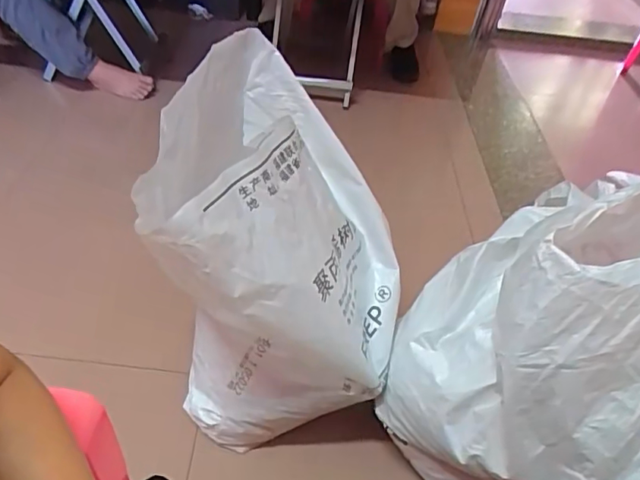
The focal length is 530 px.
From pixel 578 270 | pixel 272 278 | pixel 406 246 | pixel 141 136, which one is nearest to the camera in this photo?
pixel 578 270

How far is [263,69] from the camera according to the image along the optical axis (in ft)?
2.613

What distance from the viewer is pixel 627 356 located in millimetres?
586

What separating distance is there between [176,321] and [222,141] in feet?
1.955

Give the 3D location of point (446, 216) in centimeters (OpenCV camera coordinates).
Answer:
(39.9, -7.6, 170.3)

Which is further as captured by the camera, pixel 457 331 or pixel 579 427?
pixel 457 331

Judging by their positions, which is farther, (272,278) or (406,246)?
(406,246)

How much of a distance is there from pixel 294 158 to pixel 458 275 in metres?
0.305

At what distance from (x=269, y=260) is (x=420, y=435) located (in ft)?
1.129

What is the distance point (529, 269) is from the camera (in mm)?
597

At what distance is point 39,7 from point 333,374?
1308 millimetres

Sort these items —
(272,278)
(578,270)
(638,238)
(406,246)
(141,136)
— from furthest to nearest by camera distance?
(406,246)
(141,136)
(638,238)
(272,278)
(578,270)

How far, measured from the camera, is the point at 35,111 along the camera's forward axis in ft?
5.090

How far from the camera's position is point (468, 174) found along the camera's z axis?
169.5cm

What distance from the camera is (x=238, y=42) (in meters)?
0.759

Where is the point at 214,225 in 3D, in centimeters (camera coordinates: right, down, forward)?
(-11.4, -1.5, 56.3)

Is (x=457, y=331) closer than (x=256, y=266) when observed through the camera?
No

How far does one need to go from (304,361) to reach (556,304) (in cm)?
35.3

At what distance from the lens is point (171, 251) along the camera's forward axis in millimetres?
544

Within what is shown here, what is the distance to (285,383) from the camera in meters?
0.793

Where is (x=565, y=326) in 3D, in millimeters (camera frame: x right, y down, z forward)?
(259, 91, 581)

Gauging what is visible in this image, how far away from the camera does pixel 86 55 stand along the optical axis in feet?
4.794

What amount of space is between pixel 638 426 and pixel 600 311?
14.5cm
